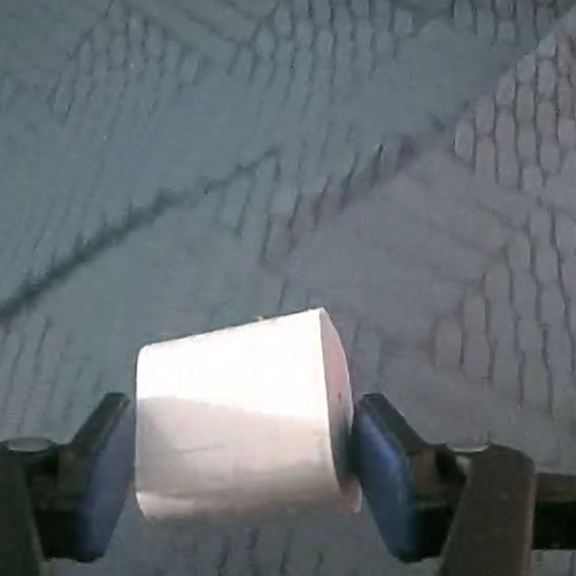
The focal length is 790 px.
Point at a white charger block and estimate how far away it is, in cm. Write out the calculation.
Location: (241, 412)
Edges: (239, 326), (248, 514)
Apparent size = √((248 − 239)² + (514 − 326)²) = 188 px
True size ≈ 3.3 cm
Distance = focal length × true size / apparent size = 790 × 3.3 / 188 = 13.9 cm
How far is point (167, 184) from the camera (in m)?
0.295
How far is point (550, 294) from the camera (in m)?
0.232
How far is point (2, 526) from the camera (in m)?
0.075
